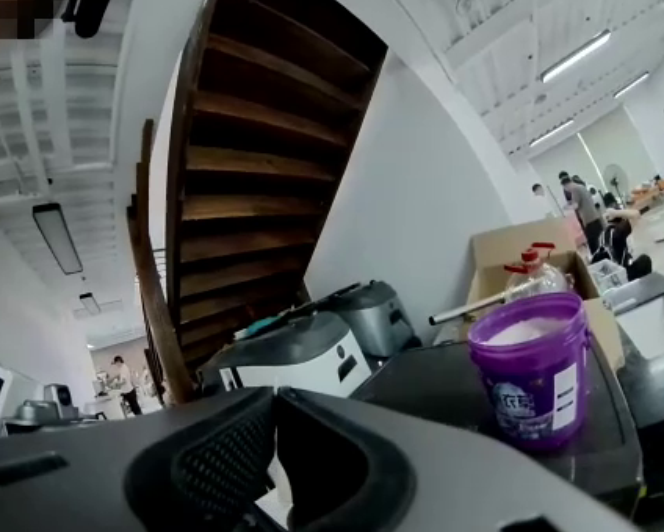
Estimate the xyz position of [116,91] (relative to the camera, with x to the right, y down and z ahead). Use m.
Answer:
(-0.944, -0.849, 0.660)

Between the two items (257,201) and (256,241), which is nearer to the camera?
(257,201)

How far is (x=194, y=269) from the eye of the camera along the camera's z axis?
1.414 meters

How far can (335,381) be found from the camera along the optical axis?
77.7 cm

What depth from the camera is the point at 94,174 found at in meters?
1.147

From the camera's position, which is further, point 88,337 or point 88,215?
point 88,337

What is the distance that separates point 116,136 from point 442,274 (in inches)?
85.23

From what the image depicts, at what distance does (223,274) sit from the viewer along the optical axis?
1567 millimetres

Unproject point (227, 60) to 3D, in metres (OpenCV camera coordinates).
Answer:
(-0.409, -0.929, 0.785)

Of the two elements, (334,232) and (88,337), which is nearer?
(334,232)

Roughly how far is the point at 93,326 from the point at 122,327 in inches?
21.25

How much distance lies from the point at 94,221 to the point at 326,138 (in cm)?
228.4

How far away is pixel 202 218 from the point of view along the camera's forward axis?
1140 millimetres

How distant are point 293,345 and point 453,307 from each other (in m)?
1.243

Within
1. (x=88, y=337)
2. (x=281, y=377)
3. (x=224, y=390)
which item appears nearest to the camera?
(x=281, y=377)

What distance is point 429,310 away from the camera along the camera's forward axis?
65.37 inches

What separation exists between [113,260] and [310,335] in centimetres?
322.8

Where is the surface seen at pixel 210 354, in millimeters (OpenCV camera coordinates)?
(-1039, 789, 1800)

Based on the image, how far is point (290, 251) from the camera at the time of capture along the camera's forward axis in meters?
2.073

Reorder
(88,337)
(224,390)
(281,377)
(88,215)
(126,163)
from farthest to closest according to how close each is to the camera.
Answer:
(88,337), (88,215), (126,163), (224,390), (281,377)

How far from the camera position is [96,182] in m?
1.216

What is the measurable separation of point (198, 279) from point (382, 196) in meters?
1.430

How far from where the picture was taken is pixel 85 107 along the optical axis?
27.62 inches
